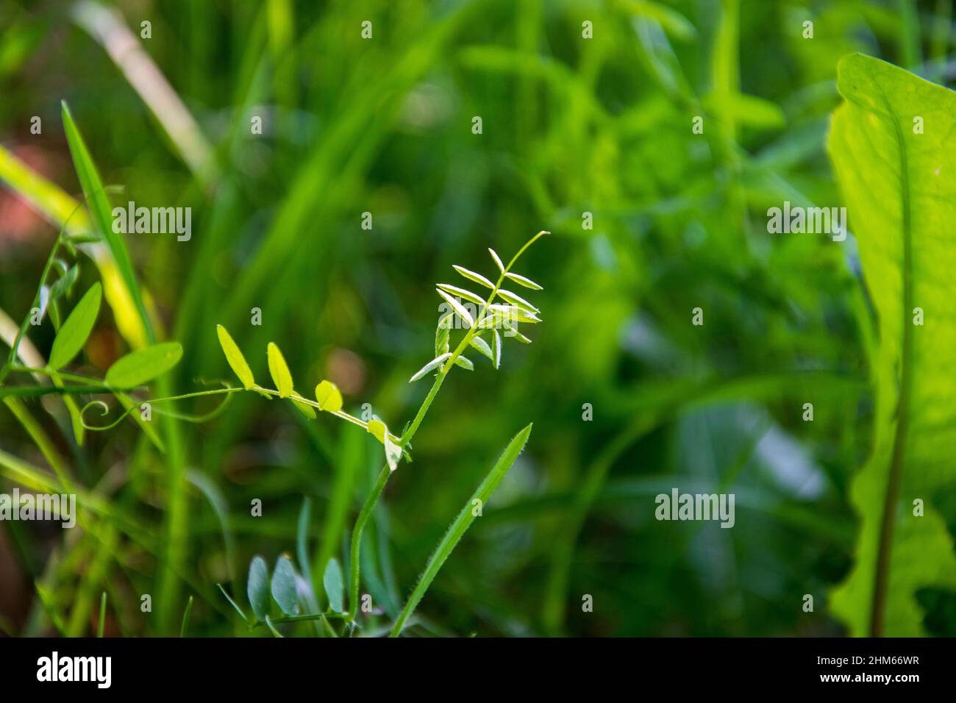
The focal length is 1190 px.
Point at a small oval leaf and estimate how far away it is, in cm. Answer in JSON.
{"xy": [76, 328], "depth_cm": 22.9}
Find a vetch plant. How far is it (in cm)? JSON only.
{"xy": [389, 441], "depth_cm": 21.0}
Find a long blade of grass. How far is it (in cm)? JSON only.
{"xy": [104, 215], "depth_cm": 26.3}
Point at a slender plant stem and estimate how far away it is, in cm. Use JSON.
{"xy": [409, 435], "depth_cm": 21.1}
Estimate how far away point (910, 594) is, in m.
0.283
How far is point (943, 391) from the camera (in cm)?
27.1
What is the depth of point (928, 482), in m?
0.282
